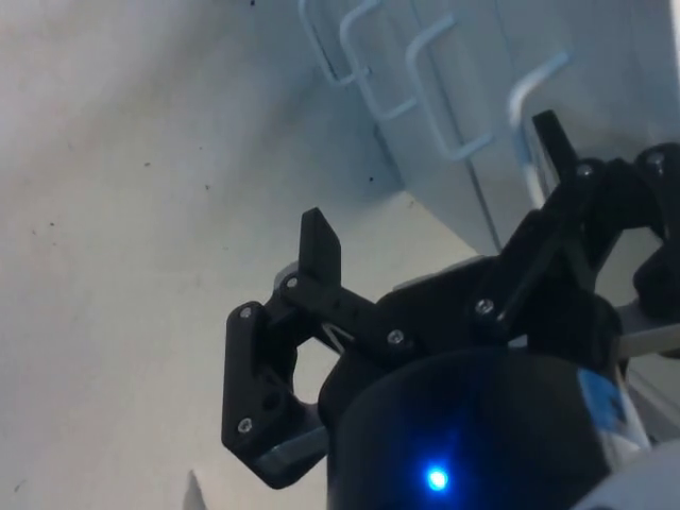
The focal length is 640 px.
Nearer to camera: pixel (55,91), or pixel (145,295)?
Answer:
pixel (55,91)
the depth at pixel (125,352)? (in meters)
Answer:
about 0.556 m
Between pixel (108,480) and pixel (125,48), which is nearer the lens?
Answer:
pixel (125,48)
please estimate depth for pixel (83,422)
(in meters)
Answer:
about 0.574 m
